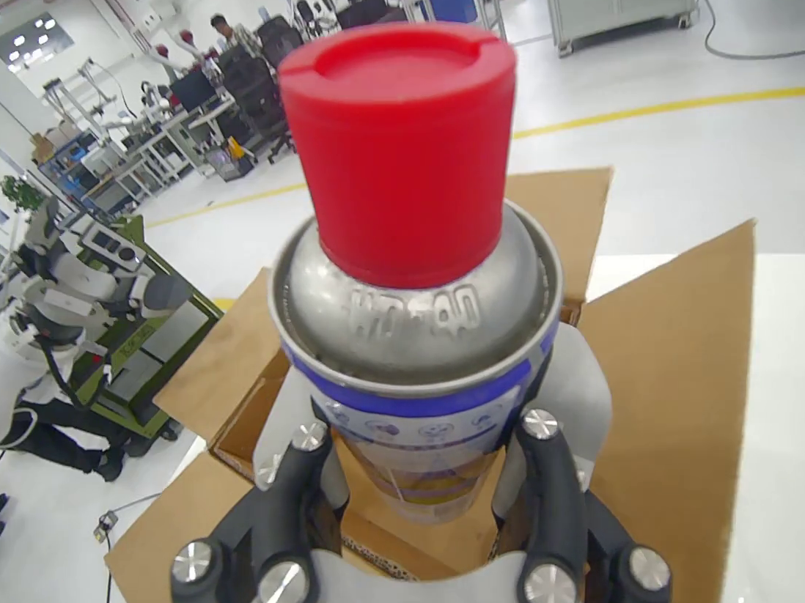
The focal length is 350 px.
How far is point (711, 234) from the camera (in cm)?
115.2
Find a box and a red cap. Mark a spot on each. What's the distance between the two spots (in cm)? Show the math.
Box: at (669, 339), depth ~ 17.9 cm
Red cap: at (399, 116), depth ~ 4.3 cm
Gap in the image plane ~ 13.3 cm
Depth gap = 17.9 - 4.3 = 13.6 cm
Total distance = sqrt(gap in the image plane**2 + depth gap**2) = sqrt(13.3**2 + 13.6**2) = 19.0 cm
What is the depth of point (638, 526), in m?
0.143
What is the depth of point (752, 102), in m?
1.431
